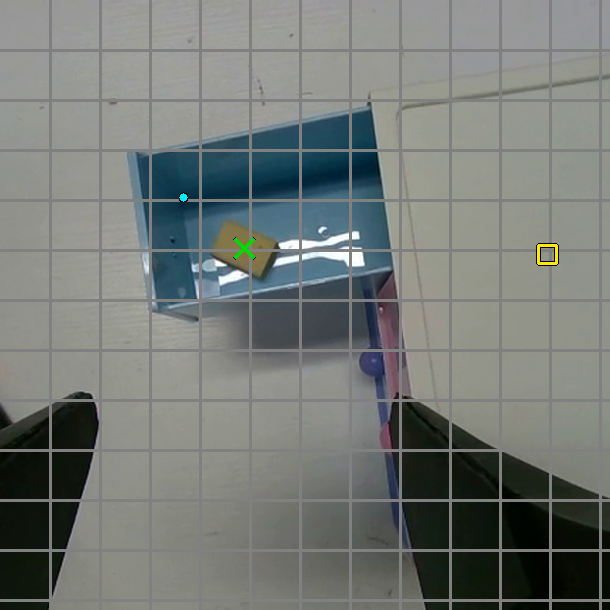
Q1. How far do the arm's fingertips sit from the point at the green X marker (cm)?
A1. The fingertips are 16.7 cm from the point at the green X marker.

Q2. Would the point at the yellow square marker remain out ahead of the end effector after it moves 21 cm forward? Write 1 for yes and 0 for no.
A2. 0

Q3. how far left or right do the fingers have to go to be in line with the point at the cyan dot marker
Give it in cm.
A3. It comes to 4.0 cm left.

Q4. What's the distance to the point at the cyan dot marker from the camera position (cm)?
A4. About 30.7 cm.

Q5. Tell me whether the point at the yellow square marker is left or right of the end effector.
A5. I'd say right.

